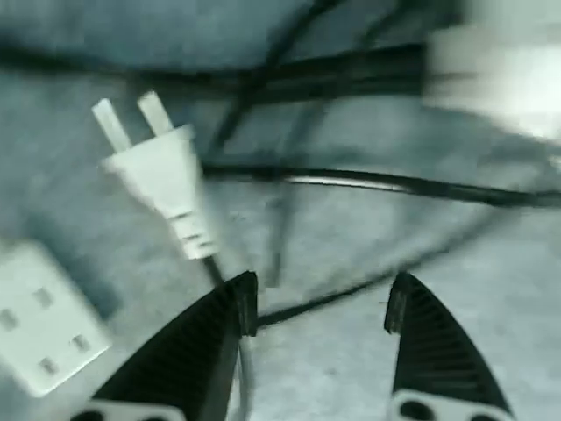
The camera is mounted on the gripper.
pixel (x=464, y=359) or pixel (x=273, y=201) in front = pixel (x=464, y=359)
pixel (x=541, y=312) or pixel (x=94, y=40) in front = pixel (x=94, y=40)
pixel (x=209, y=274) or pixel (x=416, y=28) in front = pixel (x=416, y=28)
